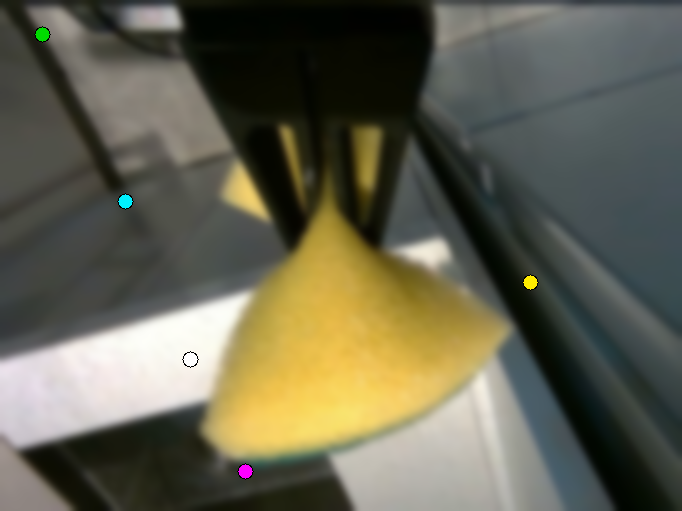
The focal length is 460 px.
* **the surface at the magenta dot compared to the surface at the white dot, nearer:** The surface at the white dot
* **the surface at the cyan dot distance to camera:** 901 mm
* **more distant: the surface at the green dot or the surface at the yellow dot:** The surface at the green dot
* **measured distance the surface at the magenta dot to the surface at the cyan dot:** 541 mm
